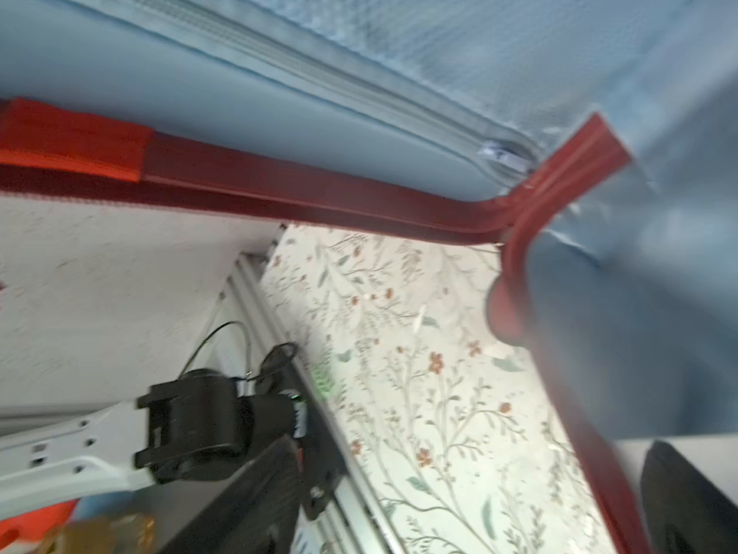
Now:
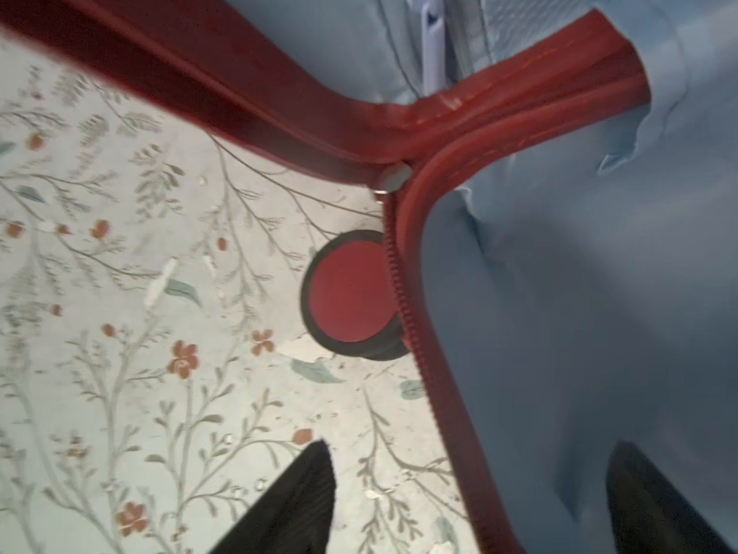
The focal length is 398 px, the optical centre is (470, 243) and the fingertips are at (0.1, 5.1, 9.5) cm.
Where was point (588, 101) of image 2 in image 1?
[598, 165]
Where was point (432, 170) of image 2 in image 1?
[521, 226]
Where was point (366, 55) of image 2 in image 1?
[473, 182]
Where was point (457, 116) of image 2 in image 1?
[533, 193]
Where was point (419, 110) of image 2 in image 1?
[513, 195]
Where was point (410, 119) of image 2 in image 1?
[509, 201]
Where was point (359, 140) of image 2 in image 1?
[480, 220]
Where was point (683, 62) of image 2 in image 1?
[645, 130]
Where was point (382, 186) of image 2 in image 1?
[501, 241]
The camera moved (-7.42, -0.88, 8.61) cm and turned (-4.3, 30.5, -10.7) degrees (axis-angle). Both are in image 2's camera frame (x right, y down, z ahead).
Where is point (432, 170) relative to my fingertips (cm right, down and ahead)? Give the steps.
Match in image 1: (521, 226)
Lens distortion: small
Corrected for the turn = (521, 226) rotated by (4.3, -30.5, 10.7) degrees = (306, 182)
Disparity in x = 306 − 432 = -126 px
Pixels from centre = 306 − 470 = -164 px
Depth = (focal length × move right − pixels from centre × move ahead) ÷ disparity = (398 × (-7.42) − (-164) × 8.61) ÷ (-126) = (-2953.16 − (-1412.04)) ÷ (-126) = -1541.12 ÷ (-126) = 12.2 cm
Right of the camera = (x − centre x) × depth ÷ focal length = (432 − 470) × 12.2 ÷ 398 = -1.2 cm
Down from the camera = (y − centre y) × depth ÷ focal length = (170 − 243) × 12.2 ÷ 398 = -2.2 cm
Offset = (right, down, depth) − fingertips = (-1.2, -2.2, 12.2) − (0.1, 5.1, 9.5) = (-1.3, -7.3, 2.7) cm
If I closed now, would that point be between the fingertips? no
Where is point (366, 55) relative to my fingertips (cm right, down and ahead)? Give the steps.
Match in image 1: (473, 182)
Lens distortion: small
Corrected for the turn = (473, 182) rotated by (4.3, -30.5, 10.7) degrees = (257, 119)
Disparity in x = 257 − 366 = -109 px
Pixels from centre = 257 − 470 = -213 px
Depth = (focal length × move right − pixels from centre × move ahead) ÷ disparity = (398 × (-7.42) − (-213) × 8.61) ÷ (-109) = (-2953.16 − (-1833.93)) ÷ (-109) = -1119.23 ÷ (-109) = 10.3 cm
Right of the camera ≈ -2.7 cm
Down from the camera ≈ -4.6 cm
Offset = (right, down, depth) − fingertips = (-2.7, -4.6, 10.3) − (0.1, 5.1, 9.5) = (-2.8, -9.7, 0.8) cm
If I closed now, would that point be between the fingertips? no
